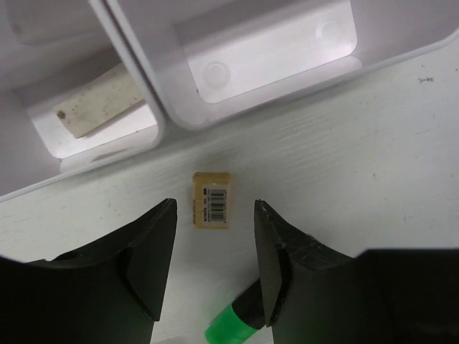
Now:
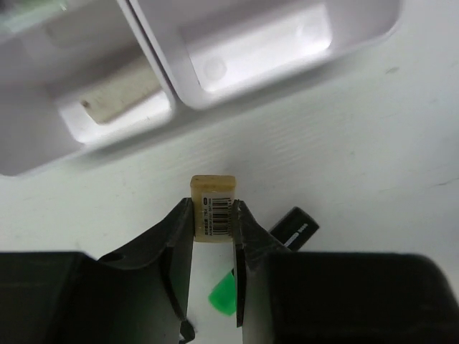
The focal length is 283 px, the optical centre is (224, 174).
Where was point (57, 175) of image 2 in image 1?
[32, 195]
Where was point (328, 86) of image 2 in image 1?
[350, 97]
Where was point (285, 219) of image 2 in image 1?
hidden
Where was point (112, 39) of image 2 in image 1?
[94, 38]
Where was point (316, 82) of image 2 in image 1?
[336, 93]
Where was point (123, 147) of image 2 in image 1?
[108, 163]
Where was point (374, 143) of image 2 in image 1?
[400, 164]
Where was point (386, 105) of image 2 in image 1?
[417, 121]
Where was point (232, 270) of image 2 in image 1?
[231, 303]
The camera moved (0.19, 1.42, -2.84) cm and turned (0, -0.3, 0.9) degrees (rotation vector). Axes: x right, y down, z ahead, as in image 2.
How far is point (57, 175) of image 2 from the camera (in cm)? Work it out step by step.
In image 1: (32, 195)
Lens distortion: small
With the camera's turn undone = (32, 195) rotated by (0, 0.3, -0.9) degrees = (35, 198)
Disparity in y = 198 - 175 = 23 px
Pixels from centre = 198 - 174 = 24 px
Depth = (focal length × move down - pixels from centre × move ahead) / disparity = (283 × 1.42 - 24 × (-2.84)) / 23 = (401.86 - (-68.16)) / 23 = 470.02 / 23 = 20.4 cm
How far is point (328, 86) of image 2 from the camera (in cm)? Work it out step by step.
In image 1: (350, 97)
Lens distortion: small
With the camera's turn undone = (350, 97) rotated by (0, 0.3, -0.9) degrees = (351, 95)
Disparity in x = 351 - 328 = 23 px
Pixels from centre = 351 - 224 = 127 px
Depth = (focal length × move right - pixels from centre × move ahead) / disparity = (283 × 0.19 - 127 × (-2.84)) / 23 = (53.77 - (-360.68)) / 23 = 414.45 / 23 = 18.0 cm
